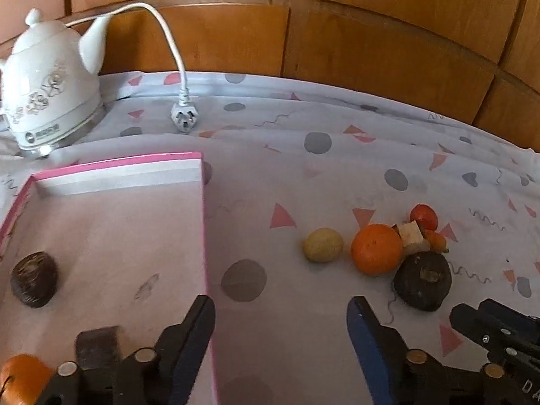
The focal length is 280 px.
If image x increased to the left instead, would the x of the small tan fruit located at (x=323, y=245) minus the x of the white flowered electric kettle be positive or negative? negative
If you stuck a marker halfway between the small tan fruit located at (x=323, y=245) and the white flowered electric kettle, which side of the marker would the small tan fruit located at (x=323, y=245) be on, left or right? right
